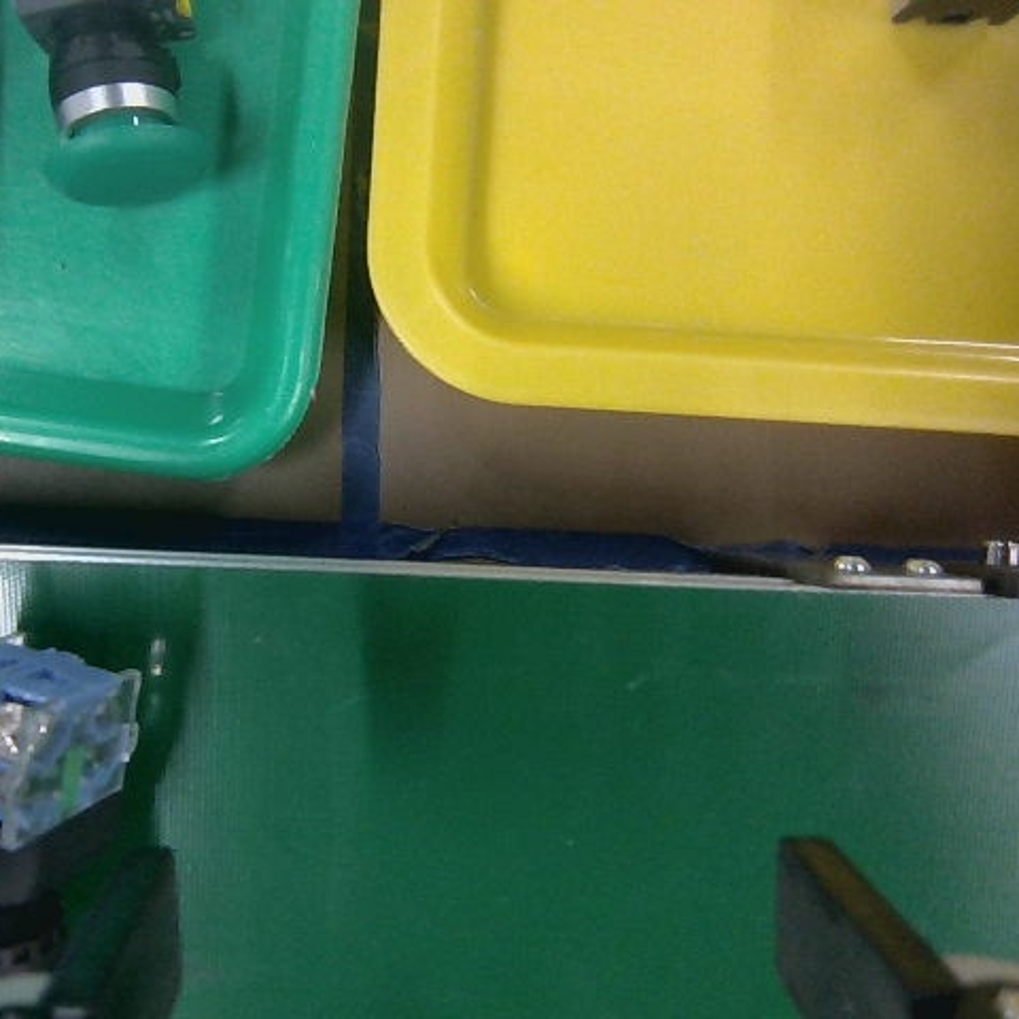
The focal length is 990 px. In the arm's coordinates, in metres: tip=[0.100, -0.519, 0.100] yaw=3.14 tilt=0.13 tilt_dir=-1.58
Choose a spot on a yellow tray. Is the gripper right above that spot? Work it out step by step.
Yellow tray: at (790, 211)
Spot straight below the gripper: (457, 804)
Offset right in the image ≈ 0.092 m
Offset up in the image ≈ 0.133 m
Image right, in the arm's axes = (cos(yaw), sin(yaw)) = (cos(3.14), sin(3.14)) = (-1.000, 0.002)
Image up, in the arm's axes = (-sin(yaw), cos(yaw)) = (-0.002, -1.000)
Move = offset right × image right + offset up × image up = 0.092 × (-1.000, 0.002) + 0.133 × (-0.002, -1.000) = (-0.092, -0.133) m
New position = tip + move = (0.100, -0.519) + (-0.092, -0.133) = (0.008, -0.652) m
Distance to move = √((-0.092)² + (-0.133)²) = 0.162 m
Lined up (within 0.02 m)? 0.162 ≥ 0.02, so no
